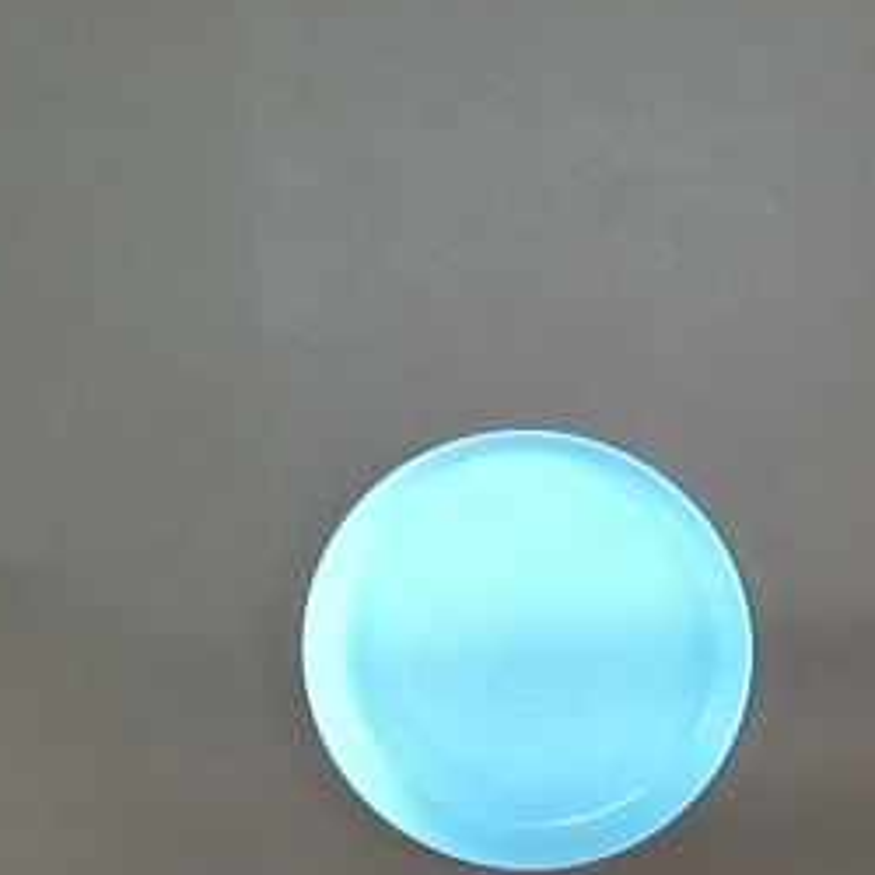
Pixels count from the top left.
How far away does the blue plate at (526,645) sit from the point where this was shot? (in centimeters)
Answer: about 57.3 centimeters
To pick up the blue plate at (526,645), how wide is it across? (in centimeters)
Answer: about 18.5 centimeters
